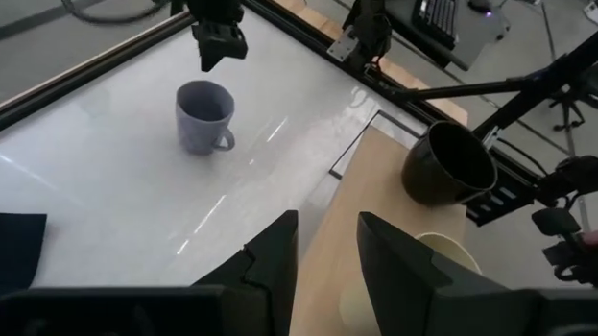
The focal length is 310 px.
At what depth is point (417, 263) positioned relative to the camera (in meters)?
0.067

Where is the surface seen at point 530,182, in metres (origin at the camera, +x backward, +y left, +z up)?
(-0.725, -0.548, -0.035)

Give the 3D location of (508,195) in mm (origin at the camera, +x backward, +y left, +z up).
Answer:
(-759, -518, -68)

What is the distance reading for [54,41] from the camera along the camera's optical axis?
5.180 ft

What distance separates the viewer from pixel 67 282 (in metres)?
0.382

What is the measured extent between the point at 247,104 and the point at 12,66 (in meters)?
1.483

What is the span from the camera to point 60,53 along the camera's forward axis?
156.1 cm

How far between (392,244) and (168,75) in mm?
639

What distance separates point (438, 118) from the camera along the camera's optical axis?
0.835 metres

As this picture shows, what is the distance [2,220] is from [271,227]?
0.456m

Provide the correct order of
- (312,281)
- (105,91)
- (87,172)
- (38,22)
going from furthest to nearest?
(38,22) → (105,91) → (87,172) → (312,281)

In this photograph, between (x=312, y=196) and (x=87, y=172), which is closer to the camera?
(x=87, y=172)

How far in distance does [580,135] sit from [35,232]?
3512mm

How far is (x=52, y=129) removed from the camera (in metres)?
0.477

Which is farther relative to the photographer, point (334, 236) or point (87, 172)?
point (87, 172)

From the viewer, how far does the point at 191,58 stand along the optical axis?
662 mm

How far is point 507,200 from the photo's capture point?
0.768 m

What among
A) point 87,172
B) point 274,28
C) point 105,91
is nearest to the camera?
point 87,172

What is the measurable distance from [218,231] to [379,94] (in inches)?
22.14

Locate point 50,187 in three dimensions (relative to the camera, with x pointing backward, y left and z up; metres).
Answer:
(-0.433, 0.348, -0.028)

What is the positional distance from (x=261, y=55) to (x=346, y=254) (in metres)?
0.553

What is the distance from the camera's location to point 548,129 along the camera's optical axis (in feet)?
8.502

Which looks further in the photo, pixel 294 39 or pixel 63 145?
pixel 294 39
